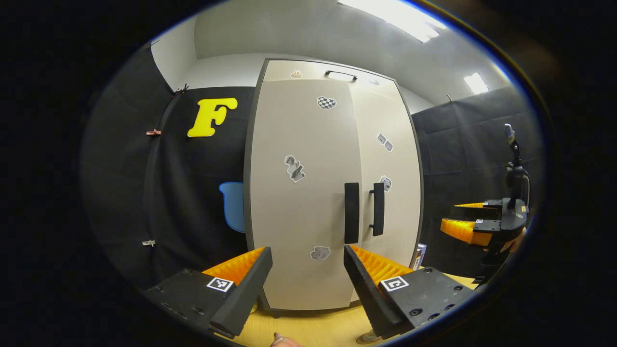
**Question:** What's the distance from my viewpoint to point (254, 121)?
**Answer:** Its depth is about 34 cm.

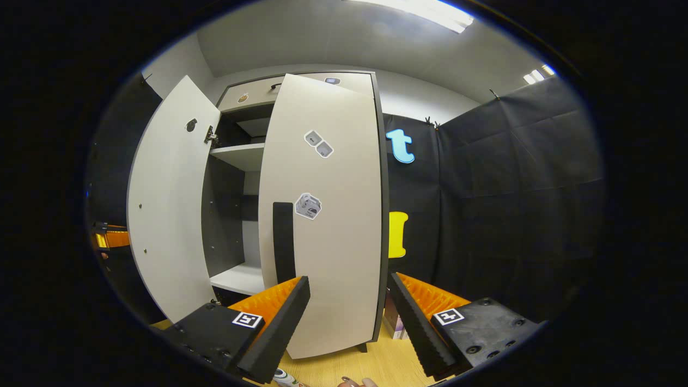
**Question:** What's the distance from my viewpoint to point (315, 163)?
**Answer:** Its depth is about 34 cm.

